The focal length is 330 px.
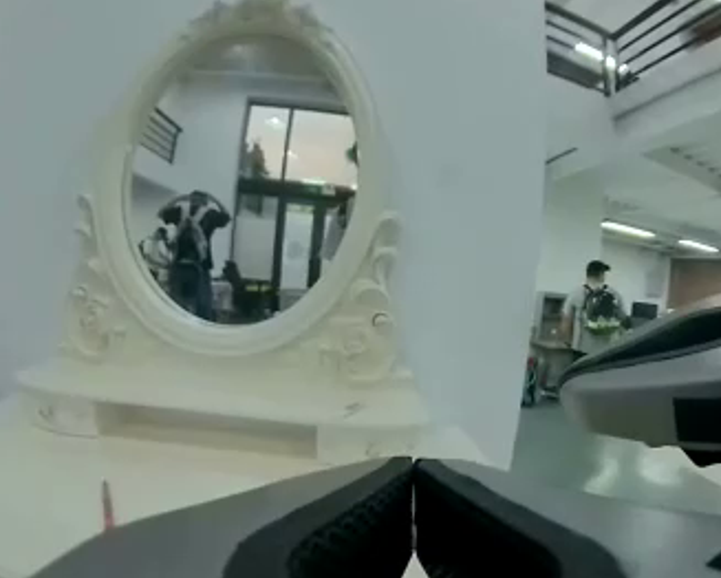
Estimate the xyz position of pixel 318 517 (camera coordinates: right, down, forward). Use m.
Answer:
(-0.011, 0.053, 0.069)

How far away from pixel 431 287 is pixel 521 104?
1.572 ft

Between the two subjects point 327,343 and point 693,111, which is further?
point 693,111

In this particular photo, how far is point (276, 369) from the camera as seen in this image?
60.8cm

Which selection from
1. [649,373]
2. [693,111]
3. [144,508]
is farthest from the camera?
[693,111]

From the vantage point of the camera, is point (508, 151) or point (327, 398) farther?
point (508, 151)

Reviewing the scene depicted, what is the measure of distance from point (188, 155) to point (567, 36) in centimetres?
350.4

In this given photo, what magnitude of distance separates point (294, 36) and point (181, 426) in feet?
2.540

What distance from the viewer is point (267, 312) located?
0.641 meters

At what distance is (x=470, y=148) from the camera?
0.644 m

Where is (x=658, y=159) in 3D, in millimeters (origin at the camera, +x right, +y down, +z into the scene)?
(2905, -1328, 2407)

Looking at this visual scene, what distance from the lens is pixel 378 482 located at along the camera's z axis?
85mm

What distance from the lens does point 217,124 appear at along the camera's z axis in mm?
619

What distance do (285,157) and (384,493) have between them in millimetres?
650

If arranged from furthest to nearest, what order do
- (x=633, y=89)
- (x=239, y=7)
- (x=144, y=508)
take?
(x=633, y=89)
(x=239, y=7)
(x=144, y=508)

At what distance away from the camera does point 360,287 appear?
60.6 centimetres

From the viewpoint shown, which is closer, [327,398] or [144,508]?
[144,508]

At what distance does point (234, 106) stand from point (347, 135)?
238 mm

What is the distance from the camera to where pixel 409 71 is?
2.009 ft

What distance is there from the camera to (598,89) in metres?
2.296

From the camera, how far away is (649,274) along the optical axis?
3830 millimetres

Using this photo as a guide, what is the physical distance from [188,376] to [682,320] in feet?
2.261

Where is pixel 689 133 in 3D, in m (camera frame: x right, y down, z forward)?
(2.485, -1.249, 1.697)
